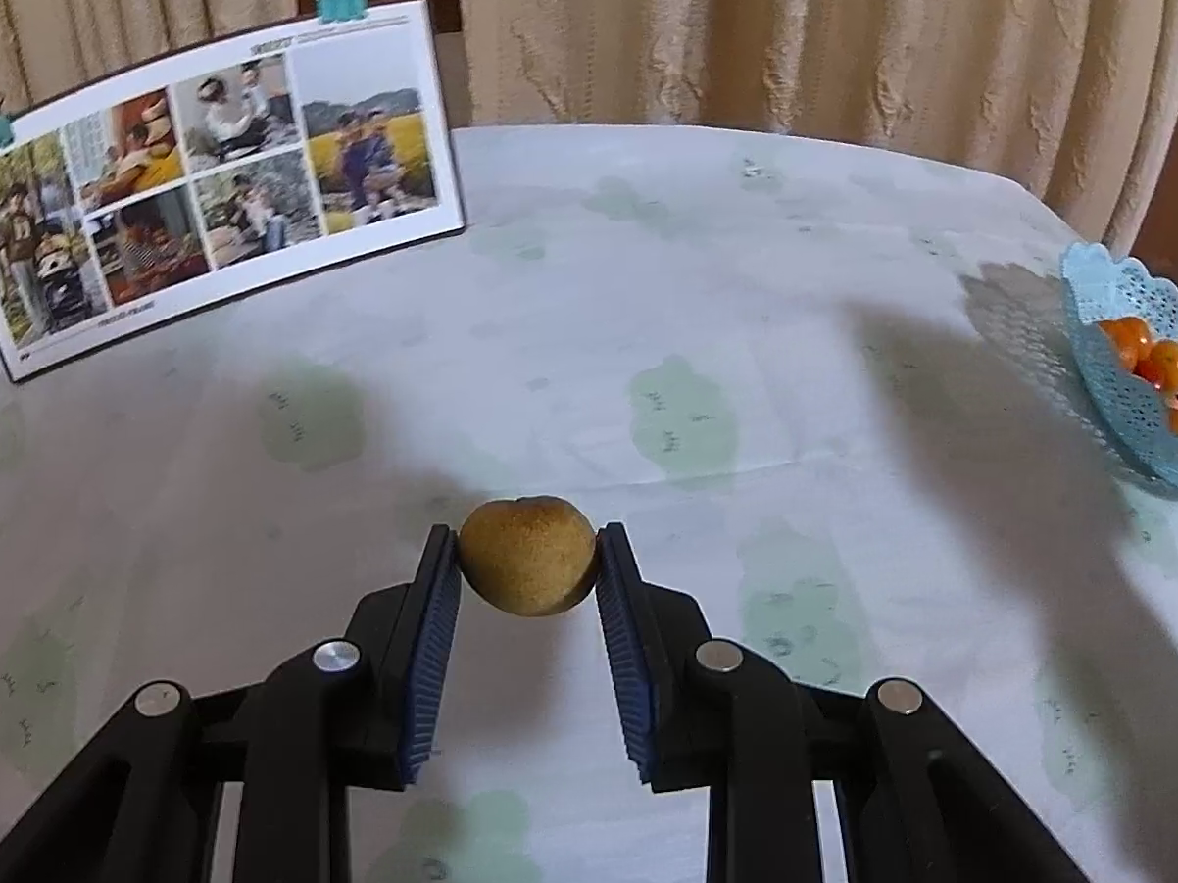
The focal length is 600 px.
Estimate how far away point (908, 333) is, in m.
0.280
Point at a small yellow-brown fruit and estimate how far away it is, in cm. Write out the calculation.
Position in the image: (530, 553)
Edges: (460, 562), (595, 552)
Size in the image = √((595 − 460)² + (562 − 552)²) = 135 px
Physical size ≈ 2.7 cm
Distance from the camera = focal length × physical size / size in the image = 600 × 2.7 / 135 = 12.0 cm
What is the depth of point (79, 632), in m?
0.162
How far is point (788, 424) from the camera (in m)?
0.235
